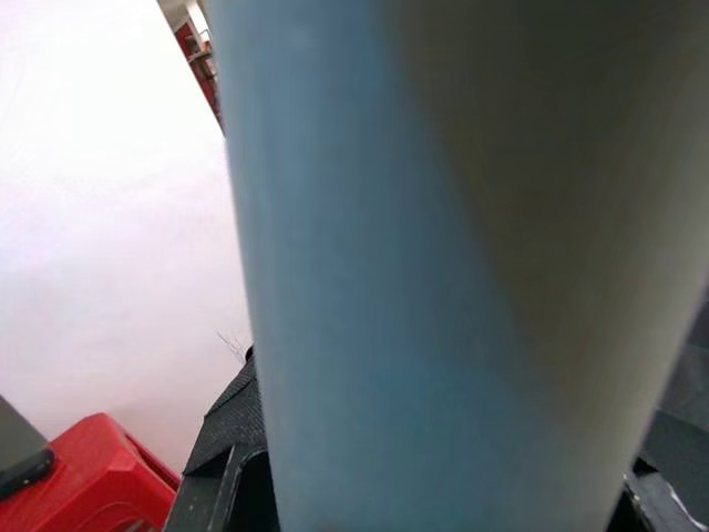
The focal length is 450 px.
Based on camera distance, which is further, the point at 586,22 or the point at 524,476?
the point at 524,476

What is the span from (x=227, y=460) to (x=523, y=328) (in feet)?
0.154

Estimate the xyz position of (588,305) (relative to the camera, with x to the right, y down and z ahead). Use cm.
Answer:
(2.3, 0.4, 4.5)

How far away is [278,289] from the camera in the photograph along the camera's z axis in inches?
1.99

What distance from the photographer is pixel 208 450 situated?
0.066 m

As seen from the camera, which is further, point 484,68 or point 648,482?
point 648,482

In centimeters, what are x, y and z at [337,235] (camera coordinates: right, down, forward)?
(-0.2, -0.3, 4.4)

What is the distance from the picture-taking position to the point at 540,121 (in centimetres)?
3.7

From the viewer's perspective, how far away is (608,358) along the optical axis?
0.161 feet

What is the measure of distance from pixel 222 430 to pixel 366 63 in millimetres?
57

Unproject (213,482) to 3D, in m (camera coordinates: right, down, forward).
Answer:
(-0.020, 0.031, 0.063)

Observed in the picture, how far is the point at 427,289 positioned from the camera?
4.4 cm

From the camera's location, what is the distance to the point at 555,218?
4.1 cm

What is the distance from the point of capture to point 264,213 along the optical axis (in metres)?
0.048

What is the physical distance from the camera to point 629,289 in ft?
0.149

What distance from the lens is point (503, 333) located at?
0.150 ft

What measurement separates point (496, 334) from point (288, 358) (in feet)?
0.080

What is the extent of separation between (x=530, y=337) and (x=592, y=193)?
0.051 feet

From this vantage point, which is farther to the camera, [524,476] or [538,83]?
[524,476]

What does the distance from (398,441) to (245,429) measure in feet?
0.087
